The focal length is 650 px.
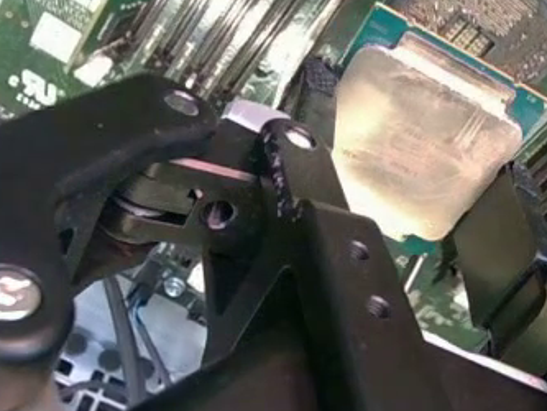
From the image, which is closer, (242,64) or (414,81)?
(414,81)

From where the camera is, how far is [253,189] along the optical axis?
0.109 metres

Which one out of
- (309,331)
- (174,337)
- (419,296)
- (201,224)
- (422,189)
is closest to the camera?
(309,331)

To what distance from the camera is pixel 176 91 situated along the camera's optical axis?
0.111m

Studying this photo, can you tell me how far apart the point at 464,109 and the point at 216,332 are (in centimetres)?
7.1

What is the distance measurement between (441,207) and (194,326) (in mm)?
165

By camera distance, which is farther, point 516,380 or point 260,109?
point 260,109

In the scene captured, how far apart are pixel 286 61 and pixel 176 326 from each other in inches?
5.56

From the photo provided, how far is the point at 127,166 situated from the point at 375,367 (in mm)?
45

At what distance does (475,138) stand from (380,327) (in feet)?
0.253

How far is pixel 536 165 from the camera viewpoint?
201 millimetres

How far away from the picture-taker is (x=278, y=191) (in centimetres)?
10.2

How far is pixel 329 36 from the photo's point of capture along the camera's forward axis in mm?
186

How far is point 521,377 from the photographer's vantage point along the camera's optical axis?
3.49 inches

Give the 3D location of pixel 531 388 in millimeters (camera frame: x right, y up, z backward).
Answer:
(36, -26, -87)

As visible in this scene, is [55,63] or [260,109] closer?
[260,109]

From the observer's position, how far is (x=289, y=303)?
0.090m

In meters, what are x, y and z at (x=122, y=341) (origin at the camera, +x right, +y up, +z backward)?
(-0.049, -0.045, -0.226)

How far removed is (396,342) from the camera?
0.243ft

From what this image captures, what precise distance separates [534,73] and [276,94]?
7.7cm

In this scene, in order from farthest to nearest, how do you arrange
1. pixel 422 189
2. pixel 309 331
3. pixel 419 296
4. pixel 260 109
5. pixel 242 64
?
pixel 419 296
pixel 242 64
pixel 422 189
pixel 260 109
pixel 309 331

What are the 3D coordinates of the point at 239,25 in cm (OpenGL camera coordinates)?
(-1.0, 5.1, -18.7)

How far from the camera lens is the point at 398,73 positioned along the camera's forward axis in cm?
13.3
